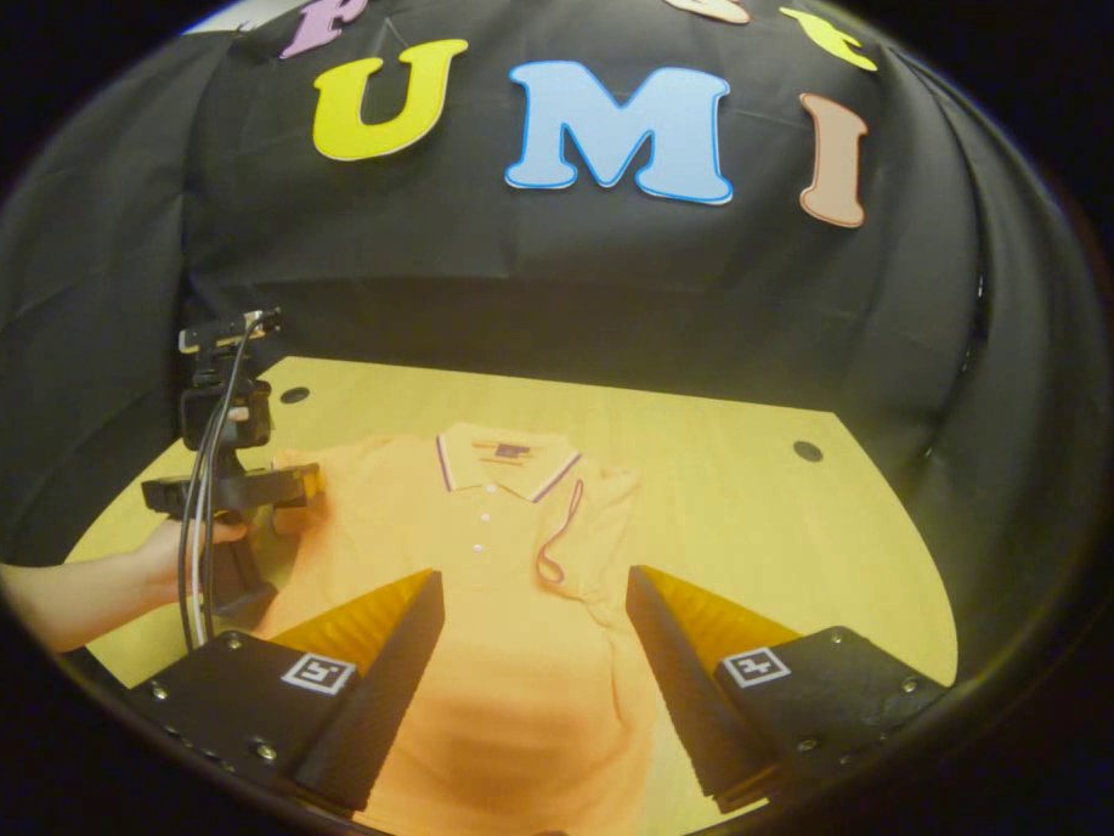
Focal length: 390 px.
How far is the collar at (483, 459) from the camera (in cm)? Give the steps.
Physical size ≈ 15.5 cm
Edge pixels: (437, 454), (566, 470)
Size in the image = sqrt((566 - 437)^2 + (470 - 454)^2) = 130 px
Distance from the camera = focal length * physical size / size in the image = 390 * 15.5 / 130 = 46.5 cm
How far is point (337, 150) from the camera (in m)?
0.487
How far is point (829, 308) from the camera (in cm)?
52.1
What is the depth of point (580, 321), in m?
0.615
